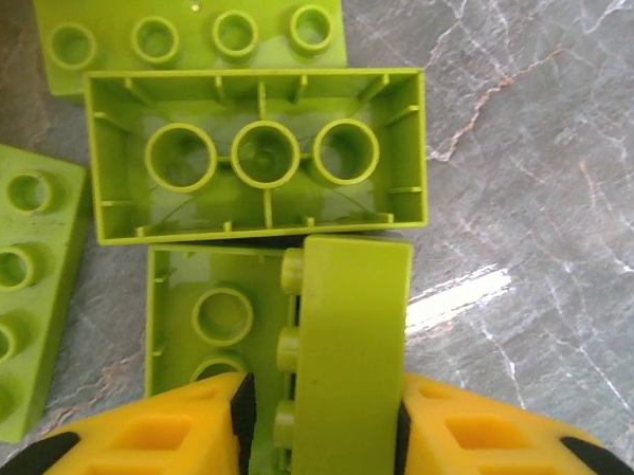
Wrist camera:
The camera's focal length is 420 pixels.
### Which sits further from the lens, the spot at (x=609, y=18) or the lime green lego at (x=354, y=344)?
The spot at (x=609, y=18)

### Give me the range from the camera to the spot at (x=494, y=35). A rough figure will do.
11 centimetres

